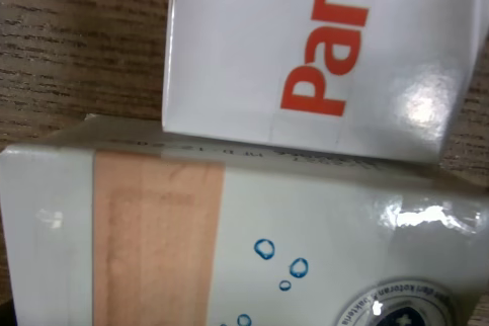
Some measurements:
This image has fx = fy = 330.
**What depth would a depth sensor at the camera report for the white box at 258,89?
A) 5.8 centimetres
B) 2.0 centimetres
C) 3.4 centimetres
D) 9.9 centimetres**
A

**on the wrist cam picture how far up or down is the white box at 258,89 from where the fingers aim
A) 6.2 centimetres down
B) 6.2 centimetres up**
B

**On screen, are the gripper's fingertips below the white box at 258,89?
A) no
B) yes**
B

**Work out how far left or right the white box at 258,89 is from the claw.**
0.7 centimetres to the right

